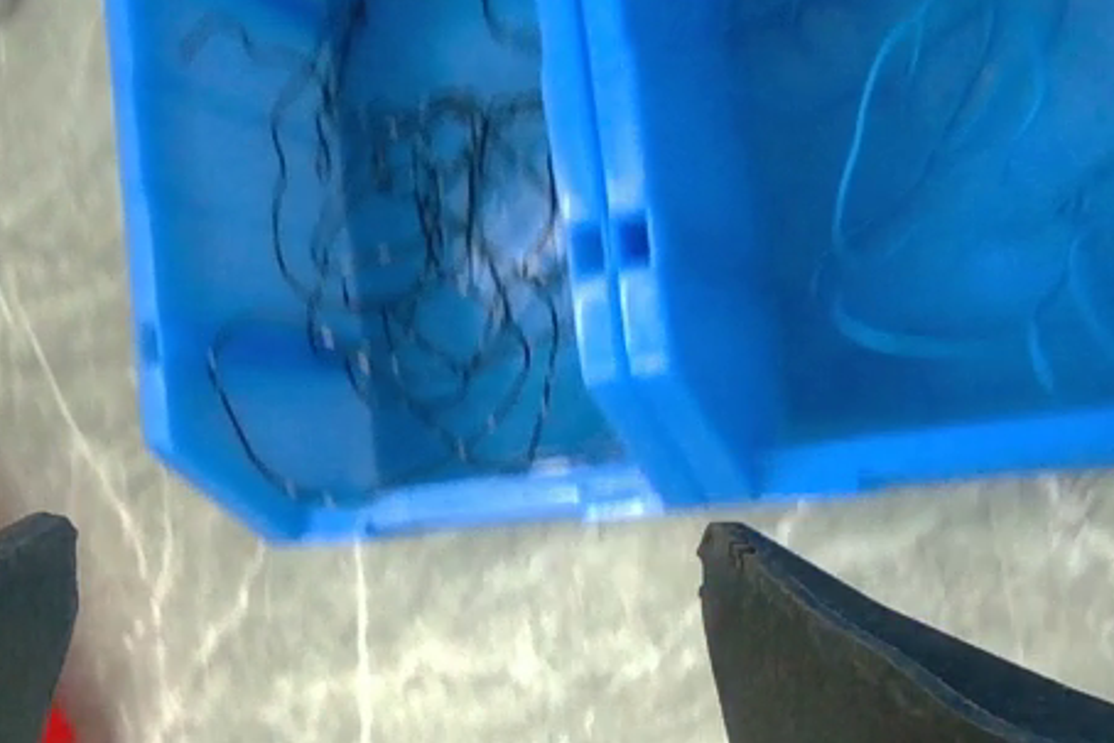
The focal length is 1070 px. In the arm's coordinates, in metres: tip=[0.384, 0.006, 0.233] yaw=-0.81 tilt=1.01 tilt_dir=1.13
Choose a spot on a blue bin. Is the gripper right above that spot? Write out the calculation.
Blue bin: pixel (992, 82)
Where the gripper would land: (762, 489)
Error right in the image ≈ 0.068 m
Error up in the image ≈ 0.120 m
Image right, in the arm's axes = (cos(yaw), sin(yaw)) = (cos(-0.81), sin(-0.81)) = (0.689, -0.724)
Image up, in the arm's axes = (-sin(yaw), cos(yaw)) = (0.724, 0.689)
Move = error right × image right + error up × image up = 0.068 × (0.689, -0.724) + 0.120 × (0.724, 0.689) = (0.134, 0.033) m
Target = tip + move = (0.384, 0.006) + (0.134, 0.033) = (0.518, 0.039) m
Length of the move = √(0.134² + 0.033²) = 0.138 m
Lined up (within 0.02 m)? 0.138 ≥ 0.02, so no
